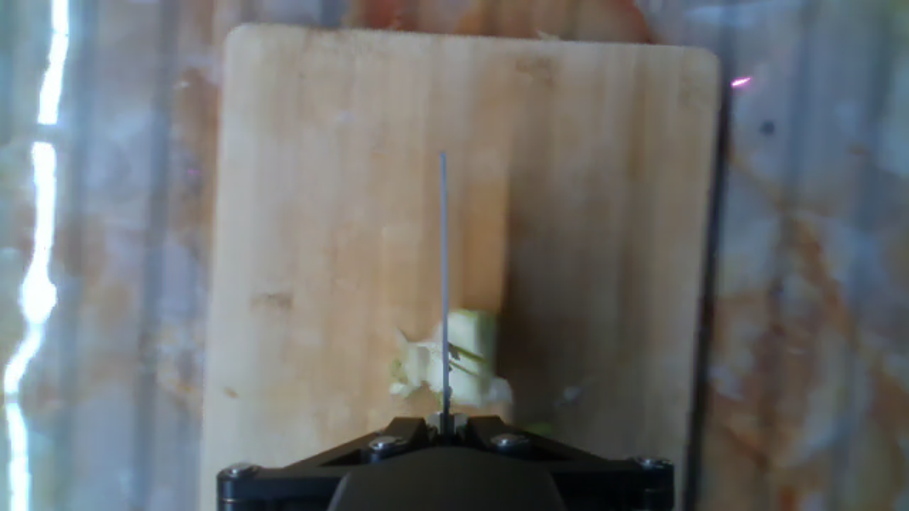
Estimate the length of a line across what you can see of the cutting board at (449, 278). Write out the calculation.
Physical size ~ 23.3 cm
Edges: (214, 266), (697, 292)
Size in the image = sqrt((697 - 214)**2 + (292 - 266)**2) = 484 px
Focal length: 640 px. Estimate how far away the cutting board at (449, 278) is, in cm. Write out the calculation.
Distance = focal length * physical size / size in the image = 640 * 23.3 / 484 = 30.8 cm
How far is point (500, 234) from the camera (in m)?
0.309
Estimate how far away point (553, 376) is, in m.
0.314
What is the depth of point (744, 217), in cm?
32.9
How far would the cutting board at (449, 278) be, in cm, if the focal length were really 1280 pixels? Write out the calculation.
Distance = focal length * physical size / size in the image = 1280 * 23.3 / 484 = 61.6 cm
